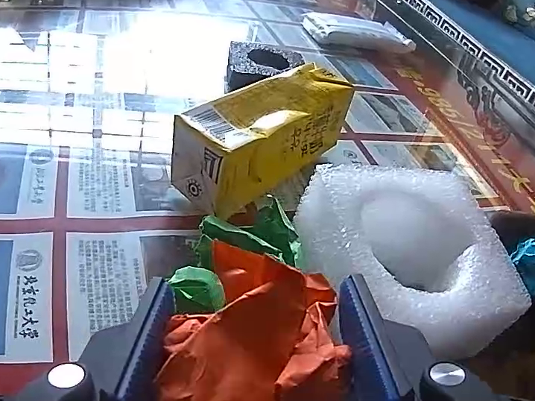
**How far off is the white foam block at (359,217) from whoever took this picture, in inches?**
about 7.2 inches

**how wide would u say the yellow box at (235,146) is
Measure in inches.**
about 2.3 inches

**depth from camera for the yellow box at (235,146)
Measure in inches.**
about 8.4 inches

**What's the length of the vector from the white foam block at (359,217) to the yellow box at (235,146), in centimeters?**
about 6.8 centimeters

